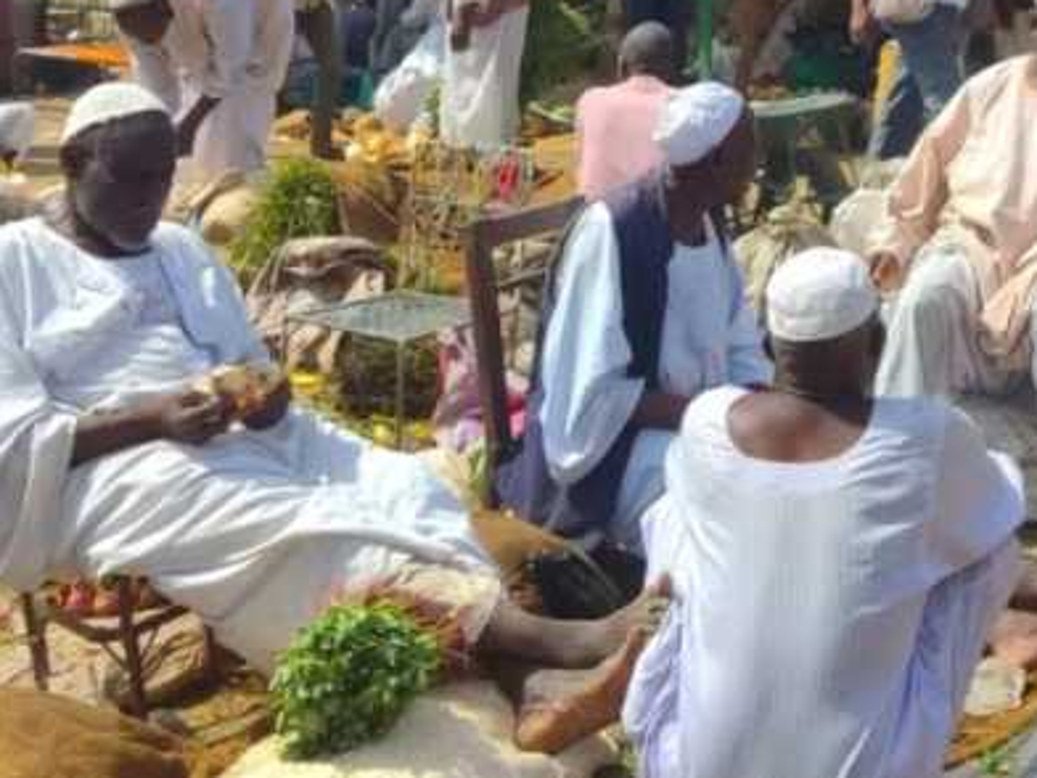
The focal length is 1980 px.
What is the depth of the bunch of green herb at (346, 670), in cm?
341.6
